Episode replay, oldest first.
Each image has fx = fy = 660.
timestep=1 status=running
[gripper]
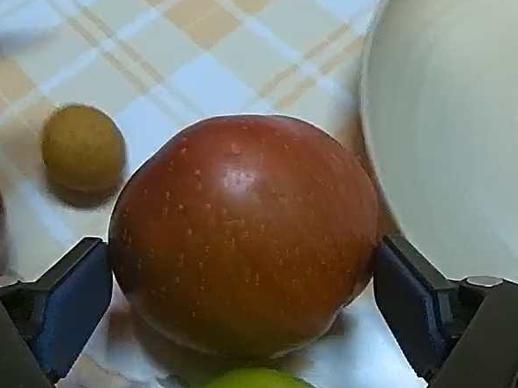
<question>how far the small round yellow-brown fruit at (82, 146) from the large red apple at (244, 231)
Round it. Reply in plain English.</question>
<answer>The distance is about 3 inches.</answer>
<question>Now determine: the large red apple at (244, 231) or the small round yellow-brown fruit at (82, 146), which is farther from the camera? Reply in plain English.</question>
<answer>The small round yellow-brown fruit lies farther out.</answer>
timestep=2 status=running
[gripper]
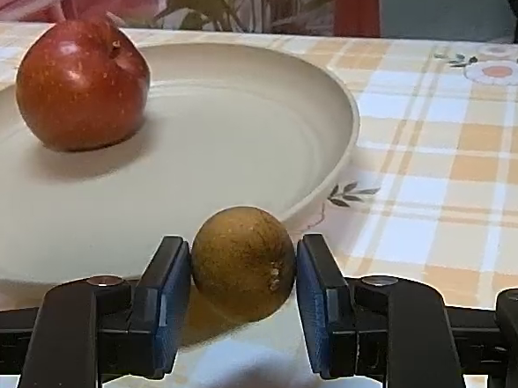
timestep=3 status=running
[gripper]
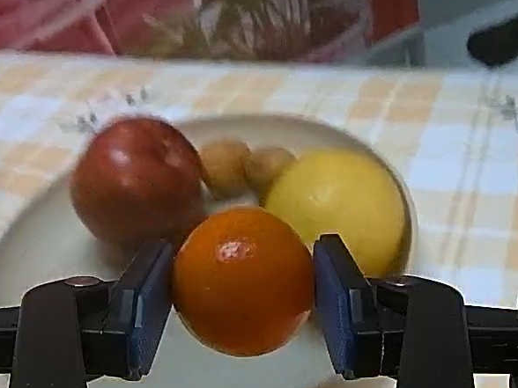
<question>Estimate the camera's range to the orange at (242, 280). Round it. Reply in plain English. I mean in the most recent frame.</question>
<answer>I'd estimate 5 inches.</answer>
